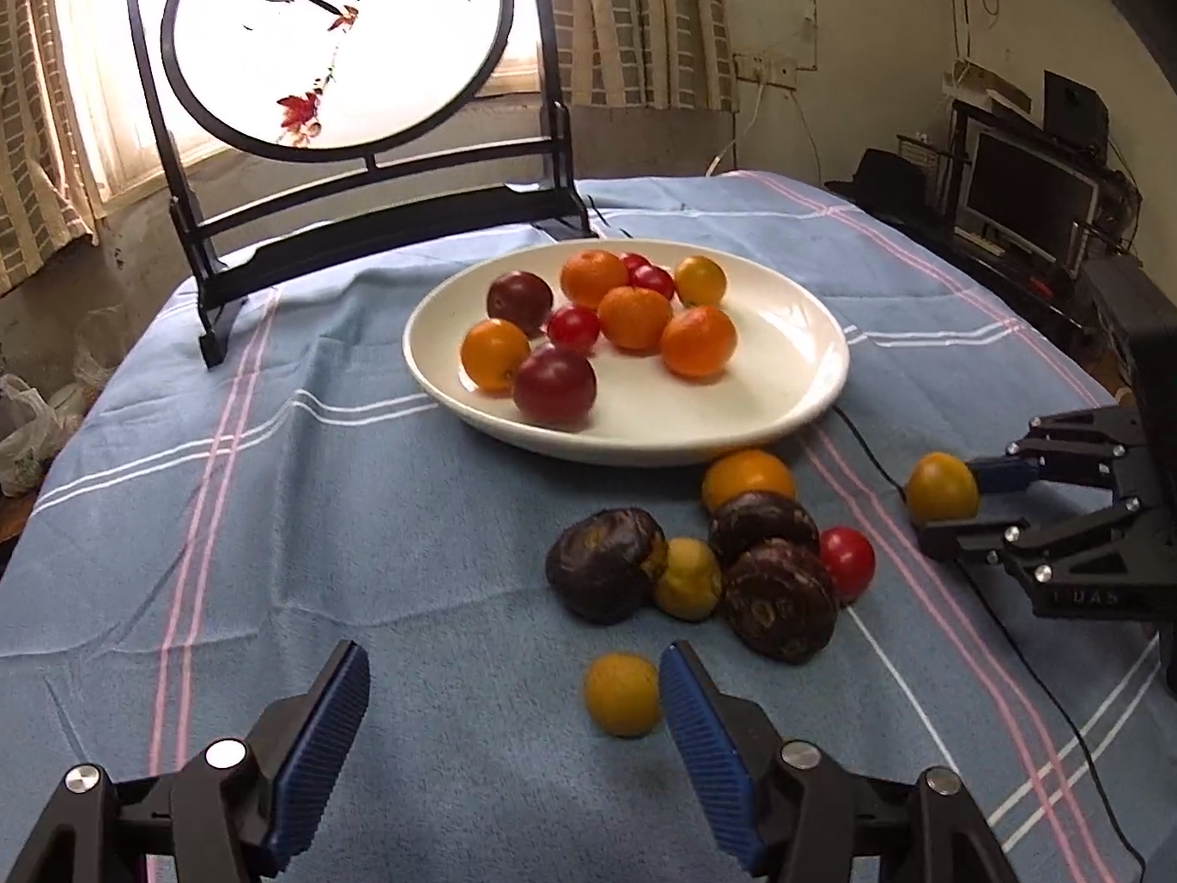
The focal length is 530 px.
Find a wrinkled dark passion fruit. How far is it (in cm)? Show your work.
Position in the image: (603, 567)
Edges: (560, 599), (660, 527)
Size in pixels = √((660 - 560)² + (599 - 527)²) = 123 px
True size ≈ 4.2 cm
Distance = focal length · true size / size in pixels = 530 · 4.2 / 123 = 18.1 cm
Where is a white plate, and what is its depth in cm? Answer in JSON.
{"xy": [789, 365], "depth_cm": 26.7}
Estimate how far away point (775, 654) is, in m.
0.161
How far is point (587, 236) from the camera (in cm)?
41.1
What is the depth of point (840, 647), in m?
0.162
